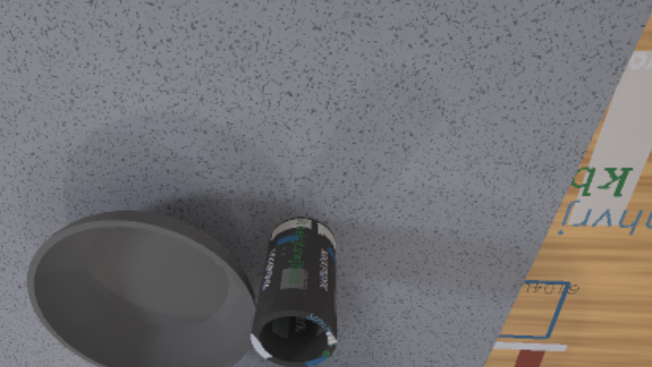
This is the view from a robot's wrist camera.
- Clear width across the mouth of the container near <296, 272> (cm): 2.6 centimeters
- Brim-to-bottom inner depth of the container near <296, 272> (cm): 5.2 centimeters
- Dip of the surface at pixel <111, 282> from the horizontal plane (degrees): 0°
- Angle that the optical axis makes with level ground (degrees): 57°
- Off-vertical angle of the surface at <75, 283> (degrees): 47°
